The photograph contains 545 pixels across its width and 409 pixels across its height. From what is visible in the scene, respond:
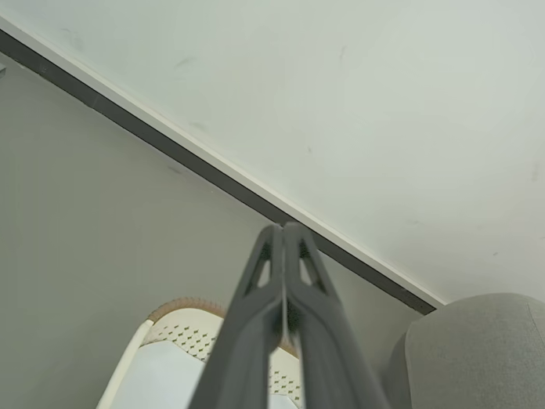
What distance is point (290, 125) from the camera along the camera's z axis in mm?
713

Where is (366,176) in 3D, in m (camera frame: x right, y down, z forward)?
(0.188, -0.055, 0.759)

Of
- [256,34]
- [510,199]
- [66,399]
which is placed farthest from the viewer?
[510,199]

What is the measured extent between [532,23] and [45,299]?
79.5cm

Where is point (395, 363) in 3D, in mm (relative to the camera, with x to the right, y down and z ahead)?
(229, 295, 701)

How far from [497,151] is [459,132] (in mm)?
86

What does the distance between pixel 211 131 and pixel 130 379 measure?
0.463 meters

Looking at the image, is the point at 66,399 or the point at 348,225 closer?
the point at 66,399

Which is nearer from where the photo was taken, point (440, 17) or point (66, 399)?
point (66, 399)

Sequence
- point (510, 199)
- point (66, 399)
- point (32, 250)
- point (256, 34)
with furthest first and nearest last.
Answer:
1. point (510, 199)
2. point (256, 34)
3. point (32, 250)
4. point (66, 399)

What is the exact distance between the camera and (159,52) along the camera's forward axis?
659mm

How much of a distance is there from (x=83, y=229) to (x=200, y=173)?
0.916 feet

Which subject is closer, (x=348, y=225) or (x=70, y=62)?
(x=70, y=62)

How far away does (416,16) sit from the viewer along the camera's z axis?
0.574 m

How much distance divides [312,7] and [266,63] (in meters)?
0.116

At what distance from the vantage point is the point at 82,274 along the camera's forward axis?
538 millimetres

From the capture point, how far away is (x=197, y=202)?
76.1 cm

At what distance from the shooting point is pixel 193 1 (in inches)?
23.69

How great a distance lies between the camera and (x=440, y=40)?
0.589m

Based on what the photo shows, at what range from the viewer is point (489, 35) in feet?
1.886

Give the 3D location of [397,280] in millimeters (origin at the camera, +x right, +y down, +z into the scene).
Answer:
(302, 185, 915)

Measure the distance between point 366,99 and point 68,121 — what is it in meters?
0.535

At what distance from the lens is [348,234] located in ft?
2.820
